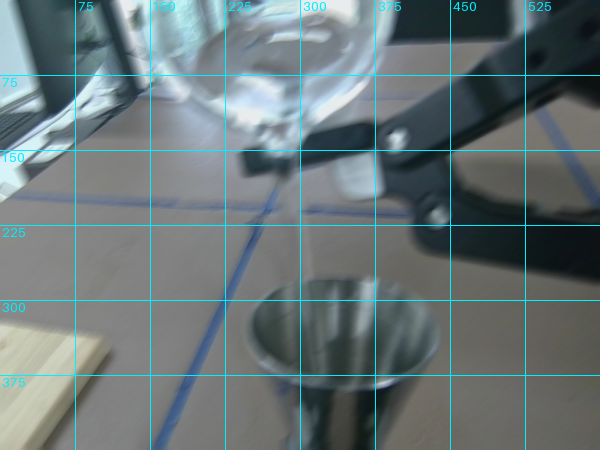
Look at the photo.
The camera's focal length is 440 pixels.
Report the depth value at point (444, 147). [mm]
Roughly 121 millimeters.
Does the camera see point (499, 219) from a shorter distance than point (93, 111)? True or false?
True.
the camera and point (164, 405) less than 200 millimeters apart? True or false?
False.
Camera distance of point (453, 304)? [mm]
Looks like 409 millimeters.
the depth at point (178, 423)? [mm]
Looks like 335 millimeters.
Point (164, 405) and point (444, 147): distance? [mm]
The distance is about 318 millimeters.
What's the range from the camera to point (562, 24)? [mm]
Its depth is about 98 millimeters.
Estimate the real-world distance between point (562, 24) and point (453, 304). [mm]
I get 343 millimeters.
